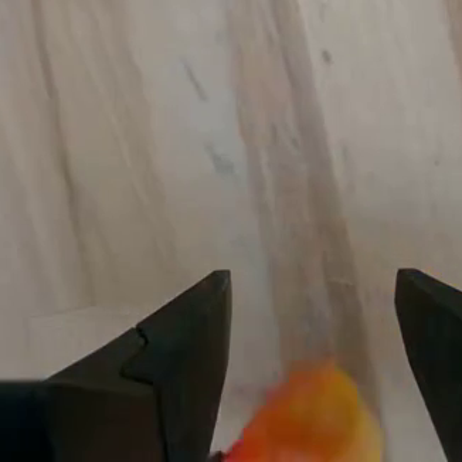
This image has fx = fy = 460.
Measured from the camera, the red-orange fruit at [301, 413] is 11.2 cm away.
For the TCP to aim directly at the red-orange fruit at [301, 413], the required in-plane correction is 0.2 cm left and 3.1 cm down.
